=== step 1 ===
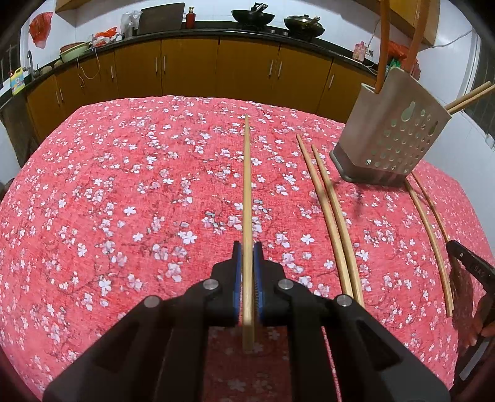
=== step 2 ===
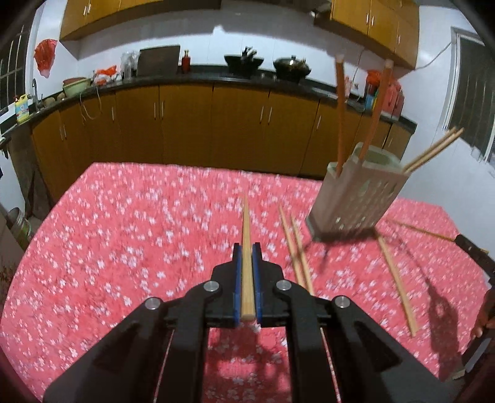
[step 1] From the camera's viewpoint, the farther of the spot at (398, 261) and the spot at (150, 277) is the spot at (398, 261).
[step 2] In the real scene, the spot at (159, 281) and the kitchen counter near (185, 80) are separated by 126 centimeters, point to point.
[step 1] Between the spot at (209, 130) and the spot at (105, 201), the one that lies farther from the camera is the spot at (209, 130).
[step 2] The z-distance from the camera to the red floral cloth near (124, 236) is 23 centimeters.
